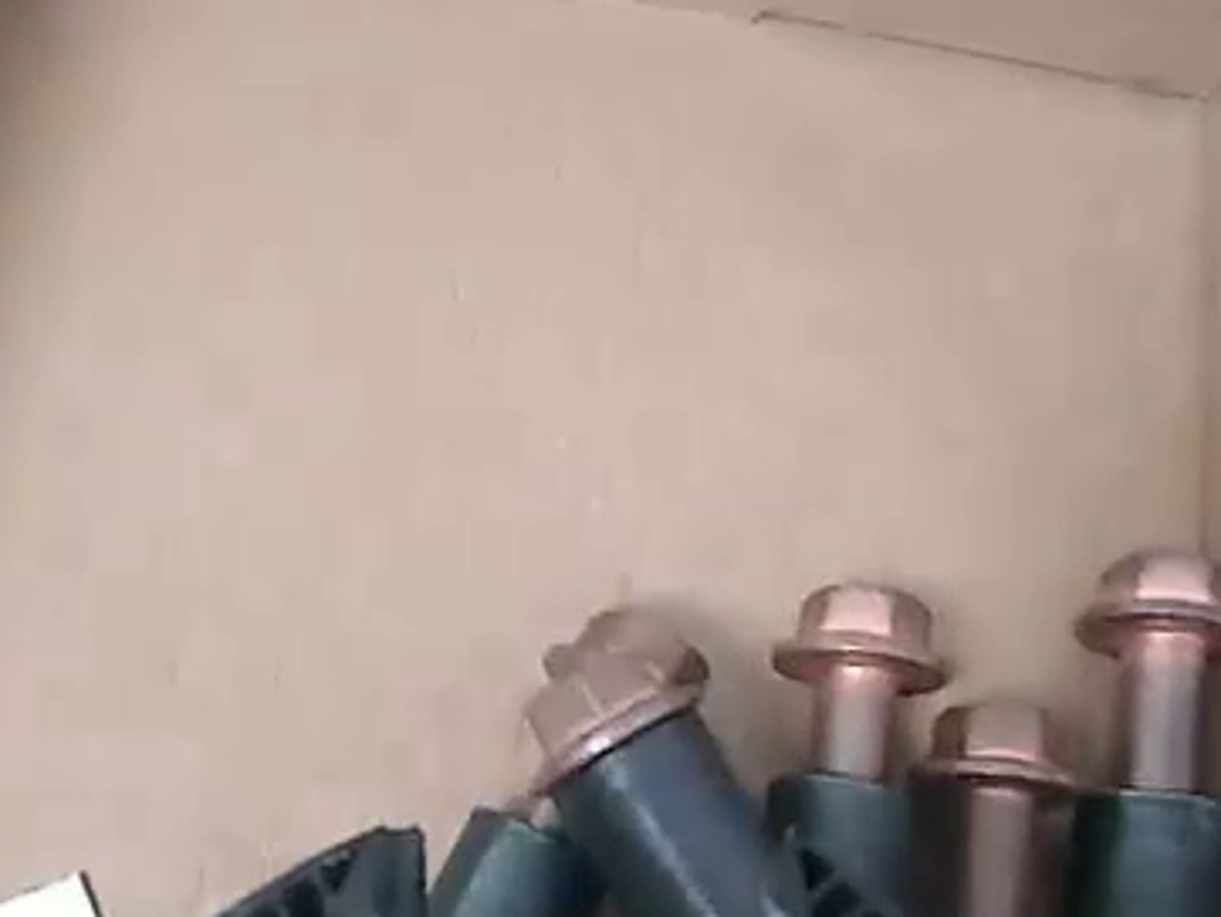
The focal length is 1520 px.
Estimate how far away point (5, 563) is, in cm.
18.8
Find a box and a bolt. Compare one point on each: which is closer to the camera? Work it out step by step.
Box: at (93, 302), depth: about 19.9 cm
Bolt: at (857, 644), depth: about 17.8 cm
Depths: 17.8 < 19.9
Closer: bolt
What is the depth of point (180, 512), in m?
0.192
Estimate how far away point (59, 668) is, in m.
0.186
